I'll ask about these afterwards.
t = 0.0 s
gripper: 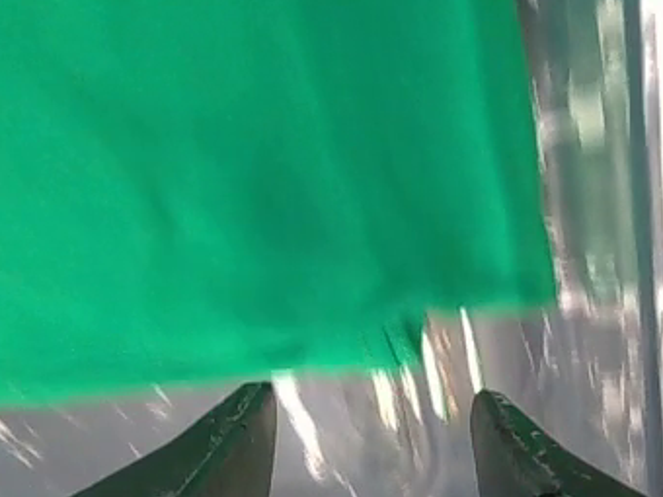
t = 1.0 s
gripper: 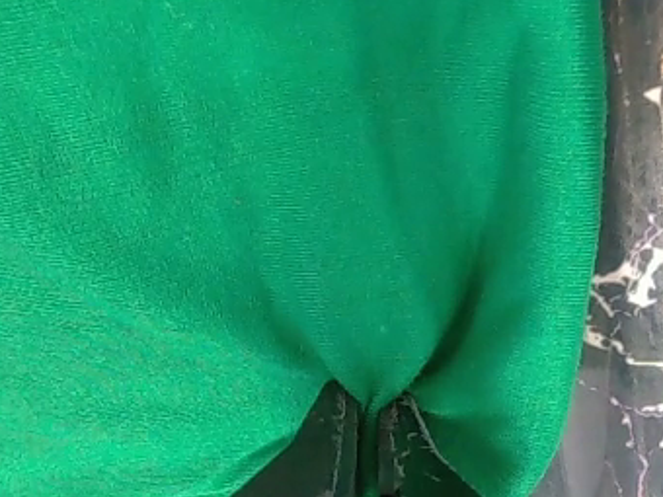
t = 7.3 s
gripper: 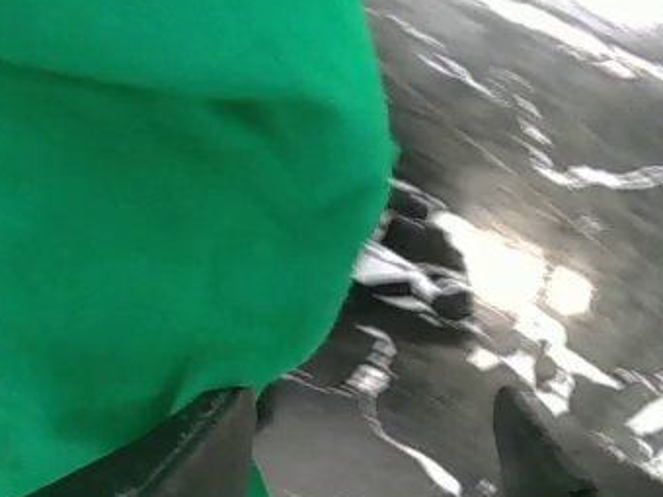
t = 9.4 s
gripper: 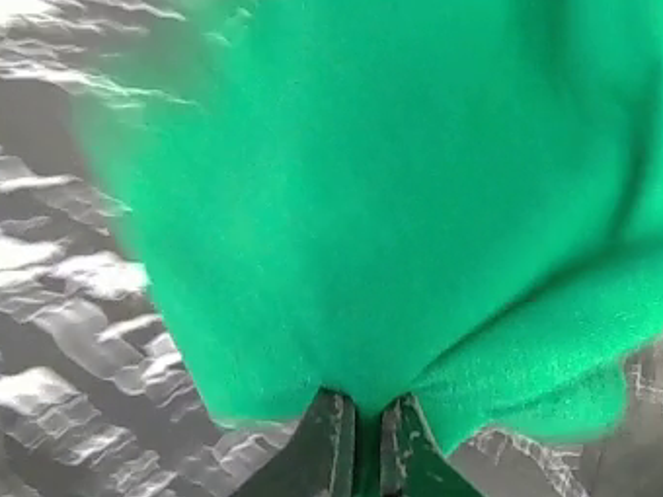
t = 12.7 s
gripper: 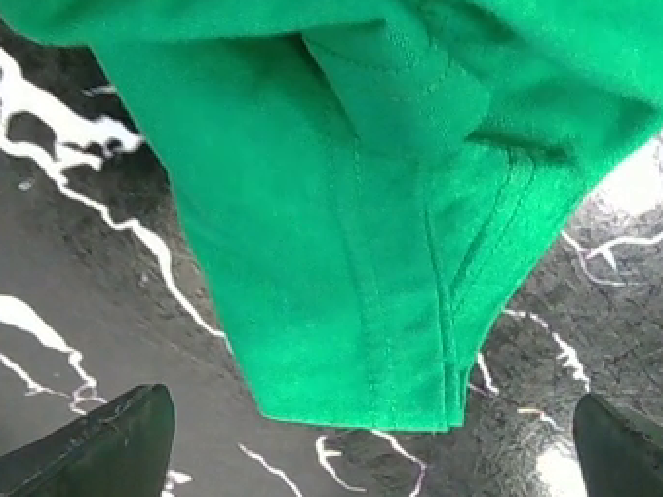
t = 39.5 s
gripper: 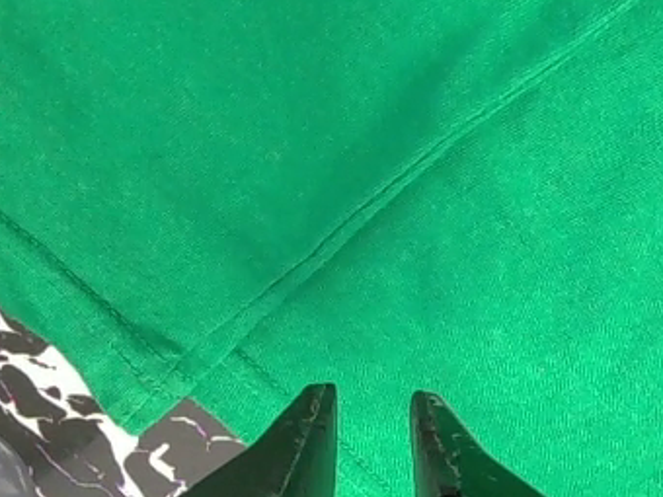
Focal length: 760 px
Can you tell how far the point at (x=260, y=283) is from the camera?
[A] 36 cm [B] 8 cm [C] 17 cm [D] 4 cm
C
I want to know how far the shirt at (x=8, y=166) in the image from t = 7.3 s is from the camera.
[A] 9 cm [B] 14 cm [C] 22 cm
B
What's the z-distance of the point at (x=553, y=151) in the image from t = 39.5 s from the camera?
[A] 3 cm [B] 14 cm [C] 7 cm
B
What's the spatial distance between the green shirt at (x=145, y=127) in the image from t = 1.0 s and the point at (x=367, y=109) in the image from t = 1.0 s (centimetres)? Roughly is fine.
4 cm
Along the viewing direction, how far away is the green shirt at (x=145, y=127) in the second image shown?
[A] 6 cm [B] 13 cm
B
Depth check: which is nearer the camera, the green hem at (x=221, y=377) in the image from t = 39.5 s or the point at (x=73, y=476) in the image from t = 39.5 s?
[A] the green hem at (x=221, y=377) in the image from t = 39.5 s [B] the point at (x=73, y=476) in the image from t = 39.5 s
A
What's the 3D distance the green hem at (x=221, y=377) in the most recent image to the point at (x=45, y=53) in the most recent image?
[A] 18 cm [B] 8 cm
B
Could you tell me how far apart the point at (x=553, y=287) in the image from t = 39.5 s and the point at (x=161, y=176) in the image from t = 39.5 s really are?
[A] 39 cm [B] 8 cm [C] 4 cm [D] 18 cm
B
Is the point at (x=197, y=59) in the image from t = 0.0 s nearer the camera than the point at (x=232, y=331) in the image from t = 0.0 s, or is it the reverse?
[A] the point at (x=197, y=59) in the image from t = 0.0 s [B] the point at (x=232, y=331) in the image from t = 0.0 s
A
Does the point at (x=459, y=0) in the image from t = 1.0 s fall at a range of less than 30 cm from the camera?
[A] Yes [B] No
A
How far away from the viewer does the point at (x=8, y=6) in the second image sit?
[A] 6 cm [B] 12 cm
B
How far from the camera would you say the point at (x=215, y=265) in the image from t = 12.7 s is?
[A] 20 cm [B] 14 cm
A
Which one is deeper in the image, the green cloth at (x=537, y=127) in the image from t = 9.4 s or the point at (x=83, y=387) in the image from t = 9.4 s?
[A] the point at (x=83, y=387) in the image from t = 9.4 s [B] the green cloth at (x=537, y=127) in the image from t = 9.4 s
A
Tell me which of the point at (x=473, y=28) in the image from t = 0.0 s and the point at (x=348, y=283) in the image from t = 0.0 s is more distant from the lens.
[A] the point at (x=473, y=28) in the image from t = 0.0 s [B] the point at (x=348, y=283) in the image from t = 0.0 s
B
